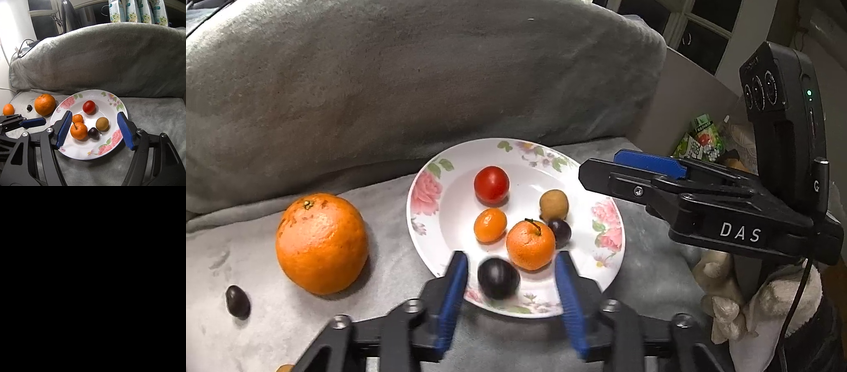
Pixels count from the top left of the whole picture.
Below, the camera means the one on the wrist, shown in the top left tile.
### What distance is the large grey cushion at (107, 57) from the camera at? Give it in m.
0.179

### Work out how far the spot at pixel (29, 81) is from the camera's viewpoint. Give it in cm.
34.7

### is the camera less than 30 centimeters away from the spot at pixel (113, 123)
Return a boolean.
true

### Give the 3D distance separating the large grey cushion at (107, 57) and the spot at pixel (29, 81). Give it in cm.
38.1

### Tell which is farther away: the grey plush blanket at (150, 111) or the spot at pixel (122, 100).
spot at pixel (122, 100)

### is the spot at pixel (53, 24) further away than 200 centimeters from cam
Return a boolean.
false

